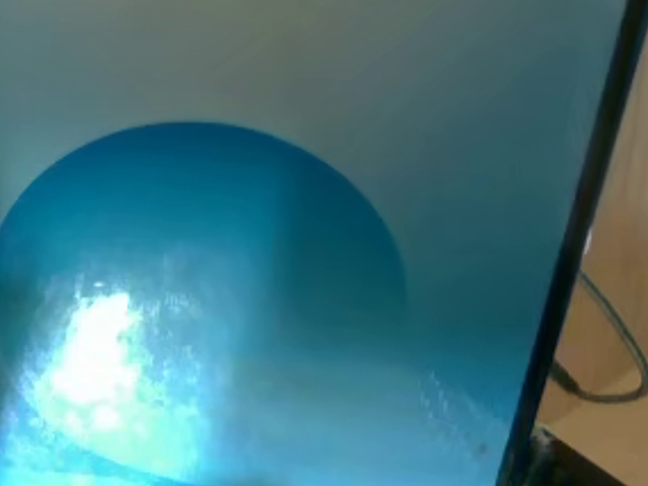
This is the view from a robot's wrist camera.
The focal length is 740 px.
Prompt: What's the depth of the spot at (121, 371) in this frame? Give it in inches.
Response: 3.2 in

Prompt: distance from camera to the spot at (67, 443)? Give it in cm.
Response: 8.6 cm

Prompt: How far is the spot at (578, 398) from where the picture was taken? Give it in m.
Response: 0.820 m

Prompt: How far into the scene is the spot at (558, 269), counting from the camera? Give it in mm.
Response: 81 mm

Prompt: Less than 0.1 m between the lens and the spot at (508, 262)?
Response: yes

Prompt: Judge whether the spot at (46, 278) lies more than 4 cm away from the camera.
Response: yes

